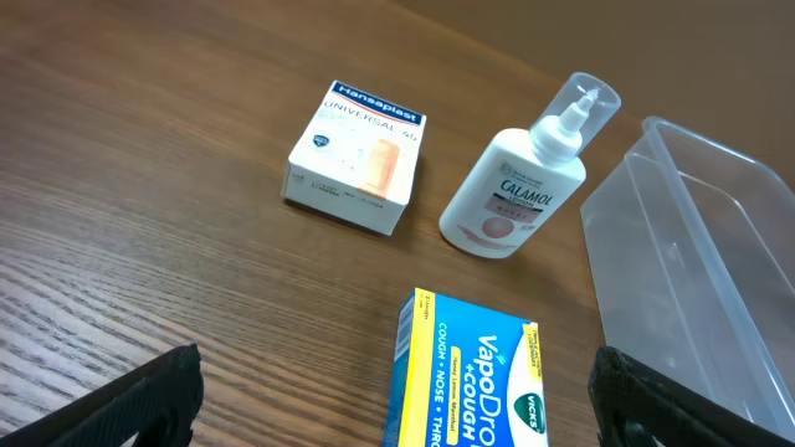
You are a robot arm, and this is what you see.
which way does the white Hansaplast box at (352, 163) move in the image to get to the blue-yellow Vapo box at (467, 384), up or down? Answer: down
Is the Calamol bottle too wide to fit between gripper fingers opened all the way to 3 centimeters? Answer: yep
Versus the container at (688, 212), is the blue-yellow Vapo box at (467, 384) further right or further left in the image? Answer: left
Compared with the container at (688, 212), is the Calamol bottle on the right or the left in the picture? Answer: left
